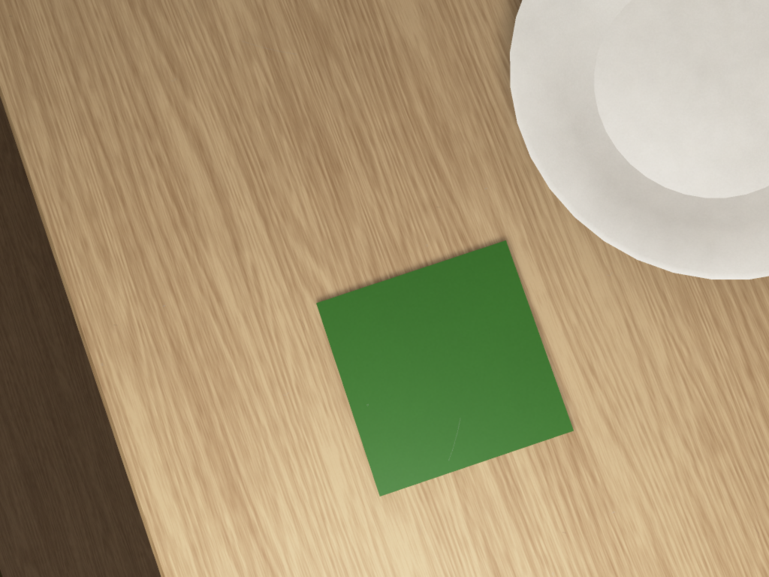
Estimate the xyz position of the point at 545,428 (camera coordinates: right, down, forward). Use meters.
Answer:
(0.074, 0.065, 0.572)

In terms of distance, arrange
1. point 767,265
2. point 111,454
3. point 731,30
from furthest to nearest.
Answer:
point 111,454 > point 731,30 > point 767,265

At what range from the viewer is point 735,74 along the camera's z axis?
59.6 centimetres

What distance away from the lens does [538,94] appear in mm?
581

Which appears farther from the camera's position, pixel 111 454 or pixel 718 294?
pixel 111 454

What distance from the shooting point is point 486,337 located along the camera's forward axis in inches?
22.78

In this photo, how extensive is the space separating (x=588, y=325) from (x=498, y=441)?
2.72 inches

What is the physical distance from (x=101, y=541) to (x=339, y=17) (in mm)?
754

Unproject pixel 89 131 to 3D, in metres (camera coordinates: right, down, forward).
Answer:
(-0.142, -0.075, 0.597)

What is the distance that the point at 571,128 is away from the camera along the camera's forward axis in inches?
23.04

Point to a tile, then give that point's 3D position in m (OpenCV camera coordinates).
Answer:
(444, 368), at (0.028, 0.037, 0.576)

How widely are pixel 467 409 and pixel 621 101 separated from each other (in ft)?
0.54

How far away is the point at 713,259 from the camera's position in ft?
1.86

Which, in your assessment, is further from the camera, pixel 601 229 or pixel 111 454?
pixel 111 454

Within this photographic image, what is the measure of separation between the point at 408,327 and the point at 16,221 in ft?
2.57

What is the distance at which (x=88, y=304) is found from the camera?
58.4 cm

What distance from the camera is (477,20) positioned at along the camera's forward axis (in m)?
0.60

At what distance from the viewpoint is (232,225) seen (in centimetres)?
59.0
